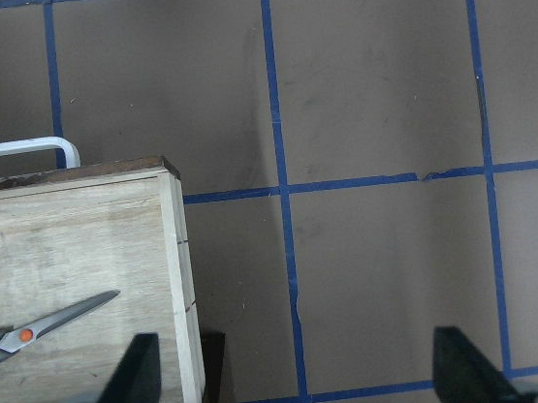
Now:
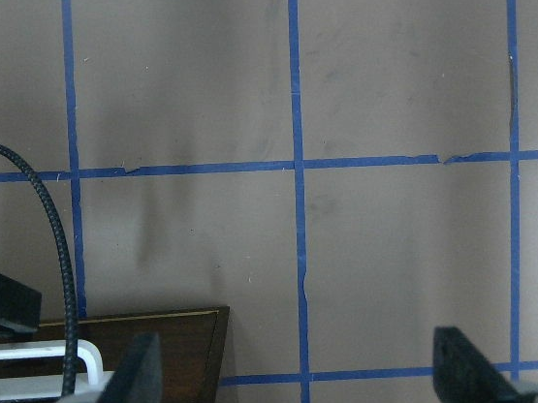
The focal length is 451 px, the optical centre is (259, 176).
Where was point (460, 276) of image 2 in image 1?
[447, 289]
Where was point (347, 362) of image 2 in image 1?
[344, 382]
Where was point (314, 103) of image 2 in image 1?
[295, 130]
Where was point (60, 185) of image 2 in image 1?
hidden
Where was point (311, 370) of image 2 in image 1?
[310, 392]
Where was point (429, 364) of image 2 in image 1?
[427, 376]
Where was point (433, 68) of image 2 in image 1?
[405, 91]
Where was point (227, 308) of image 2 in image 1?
[222, 335]
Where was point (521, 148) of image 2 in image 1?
[494, 162]
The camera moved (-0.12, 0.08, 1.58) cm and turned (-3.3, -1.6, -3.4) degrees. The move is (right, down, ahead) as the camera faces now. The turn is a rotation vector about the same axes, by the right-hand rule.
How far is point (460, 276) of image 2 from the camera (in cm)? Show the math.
Same point in image 1: (447, 289)
Lens distortion: small
With the camera's turn undone = (447, 289) rotated by (3.3, 1.6, 3.4) degrees = (453, 274)
Shift in x = 453 - 460 = -7 px, too small to triangulate
Depth ≈ 50.4 cm
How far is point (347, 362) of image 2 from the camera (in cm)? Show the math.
Same point in image 1: (344, 382)
Lens distortion: small
With the camera's turn undone = (344, 382) rotated by (3.3, 1.6, 3.4) degrees = (343, 357)
Shift in y = 357 - 362 = -5 px, too small to triangulate
Depth ≈ 50.7 cm
